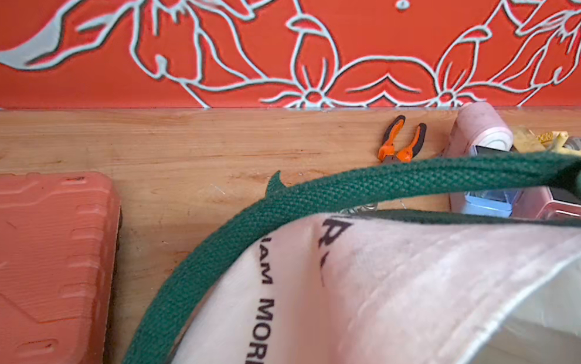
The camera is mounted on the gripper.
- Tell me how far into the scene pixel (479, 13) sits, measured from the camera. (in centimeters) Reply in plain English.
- I'd say 57.9 centimetres.
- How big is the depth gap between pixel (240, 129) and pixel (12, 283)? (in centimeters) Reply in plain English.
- About 25.7 centimetres further away.
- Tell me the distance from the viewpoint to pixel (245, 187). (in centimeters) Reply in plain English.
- I'd estimate 47.2 centimetres.
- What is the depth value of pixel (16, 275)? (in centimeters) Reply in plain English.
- Its depth is about 30.7 centimetres.
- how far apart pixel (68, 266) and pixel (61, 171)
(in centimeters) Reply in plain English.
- About 19.6 centimetres, straight-line.
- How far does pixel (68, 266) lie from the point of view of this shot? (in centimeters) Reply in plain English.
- It's roughly 31.5 centimetres from the lens.
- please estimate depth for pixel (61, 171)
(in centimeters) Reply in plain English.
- Somewhere near 47.9 centimetres.
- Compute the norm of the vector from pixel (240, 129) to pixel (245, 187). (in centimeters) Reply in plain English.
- About 11.4 centimetres apart.
